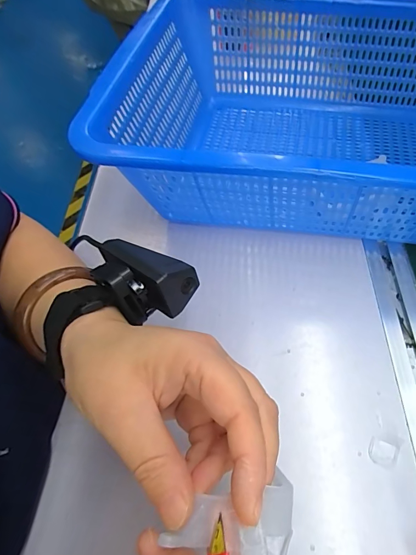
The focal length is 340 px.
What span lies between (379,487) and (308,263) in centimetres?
19.5

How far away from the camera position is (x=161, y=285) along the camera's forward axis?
210mm

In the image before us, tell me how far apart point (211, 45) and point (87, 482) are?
49.4cm

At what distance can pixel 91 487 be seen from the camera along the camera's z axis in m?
0.26

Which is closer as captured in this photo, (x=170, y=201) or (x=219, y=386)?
(x=219, y=386)

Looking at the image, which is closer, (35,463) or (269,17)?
(35,463)

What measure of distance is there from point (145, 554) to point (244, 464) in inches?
2.17

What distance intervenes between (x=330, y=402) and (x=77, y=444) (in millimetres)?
195

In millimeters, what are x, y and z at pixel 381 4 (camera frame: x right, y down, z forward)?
(200, -308, 363)

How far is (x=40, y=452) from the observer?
263mm

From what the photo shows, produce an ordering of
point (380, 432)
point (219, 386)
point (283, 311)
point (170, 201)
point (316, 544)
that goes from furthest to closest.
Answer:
point (170, 201)
point (283, 311)
point (380, 432)
point (316, 544)
point (219, 386)

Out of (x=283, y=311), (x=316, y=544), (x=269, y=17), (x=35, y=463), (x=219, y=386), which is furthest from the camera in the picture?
(x=269, y=17)

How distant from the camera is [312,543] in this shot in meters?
0.21

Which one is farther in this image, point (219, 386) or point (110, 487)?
point (110, 487)

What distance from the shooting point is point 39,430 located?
0.851 ft

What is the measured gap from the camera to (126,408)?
0.15 m

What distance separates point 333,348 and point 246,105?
0.36m

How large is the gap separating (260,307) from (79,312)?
0.521ft

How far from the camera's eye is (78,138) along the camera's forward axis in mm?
279

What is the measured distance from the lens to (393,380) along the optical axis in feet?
0.83

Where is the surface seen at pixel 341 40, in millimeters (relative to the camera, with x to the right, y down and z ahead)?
(168, -290, 403)

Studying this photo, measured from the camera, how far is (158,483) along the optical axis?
0.14 m

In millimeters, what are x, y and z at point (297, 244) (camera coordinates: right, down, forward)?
(96, -33, 340)
